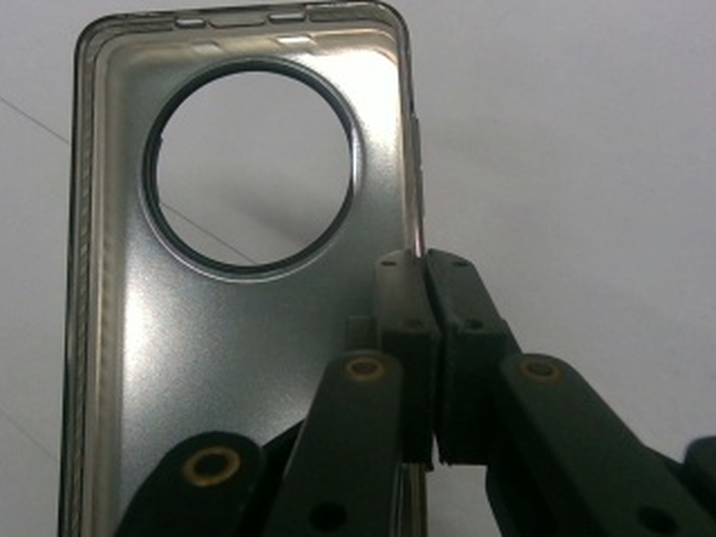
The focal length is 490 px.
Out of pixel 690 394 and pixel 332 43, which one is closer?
pixel 332 43

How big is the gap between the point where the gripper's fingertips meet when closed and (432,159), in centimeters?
9.6

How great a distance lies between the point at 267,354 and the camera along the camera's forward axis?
9.8 centimetres

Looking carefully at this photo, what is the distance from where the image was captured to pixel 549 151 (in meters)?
0.189

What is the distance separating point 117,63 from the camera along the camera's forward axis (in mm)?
109

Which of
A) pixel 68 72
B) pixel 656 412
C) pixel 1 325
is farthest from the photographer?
pixel 68 72

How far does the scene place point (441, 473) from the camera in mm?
152

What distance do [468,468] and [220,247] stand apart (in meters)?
0.119

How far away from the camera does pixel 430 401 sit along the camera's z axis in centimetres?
7.7

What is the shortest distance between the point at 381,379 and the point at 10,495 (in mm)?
165

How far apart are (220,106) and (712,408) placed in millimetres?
217

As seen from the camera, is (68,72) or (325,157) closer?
(325,157)

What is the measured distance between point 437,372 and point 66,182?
7.66 inches

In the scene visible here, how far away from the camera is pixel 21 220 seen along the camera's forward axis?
203mm

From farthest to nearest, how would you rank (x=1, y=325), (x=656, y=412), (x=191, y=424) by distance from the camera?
(x=1, y=325) → (x=656, y=412) → (x=191, y=424)

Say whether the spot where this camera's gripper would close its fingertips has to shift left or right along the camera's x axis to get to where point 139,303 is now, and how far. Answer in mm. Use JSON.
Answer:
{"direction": "left", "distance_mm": 57}

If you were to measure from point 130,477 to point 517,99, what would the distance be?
0.188 meters

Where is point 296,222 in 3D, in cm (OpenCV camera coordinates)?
(-2.4, -1.8, 18.9)

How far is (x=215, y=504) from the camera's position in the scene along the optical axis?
0.166ft

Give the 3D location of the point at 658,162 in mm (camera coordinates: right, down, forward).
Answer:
(116, -41, 183)

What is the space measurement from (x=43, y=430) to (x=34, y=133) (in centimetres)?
13.0

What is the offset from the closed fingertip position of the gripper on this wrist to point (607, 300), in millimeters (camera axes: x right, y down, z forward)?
(74, 5, 54)

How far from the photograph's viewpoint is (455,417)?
76mm

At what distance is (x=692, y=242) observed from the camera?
17.0 cm

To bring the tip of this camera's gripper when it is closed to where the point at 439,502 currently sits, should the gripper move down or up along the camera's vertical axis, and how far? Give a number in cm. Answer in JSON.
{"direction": "down", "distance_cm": 6.6}

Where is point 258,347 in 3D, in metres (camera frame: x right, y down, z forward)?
(-0.020, 0.016, 0.098)
